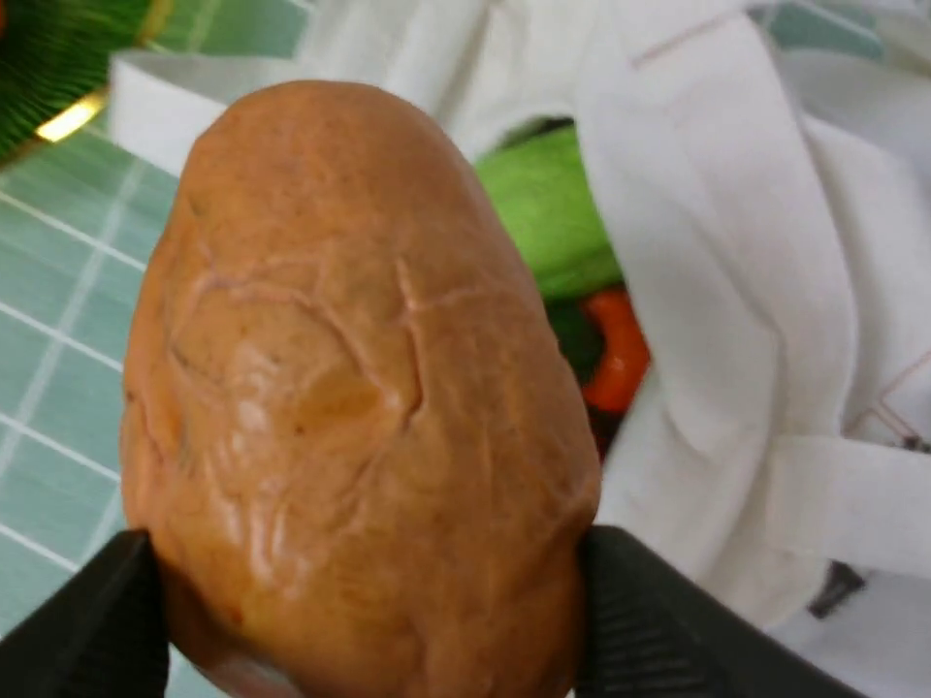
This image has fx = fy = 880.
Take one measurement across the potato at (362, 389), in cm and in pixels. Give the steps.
Actual size ~ 5.8 cm
Edges: (123, 389), (578, 389)
Size in pixels = 578 - 123 = 455 px
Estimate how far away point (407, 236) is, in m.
0.101
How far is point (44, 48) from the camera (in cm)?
32.9
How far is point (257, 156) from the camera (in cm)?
10.8
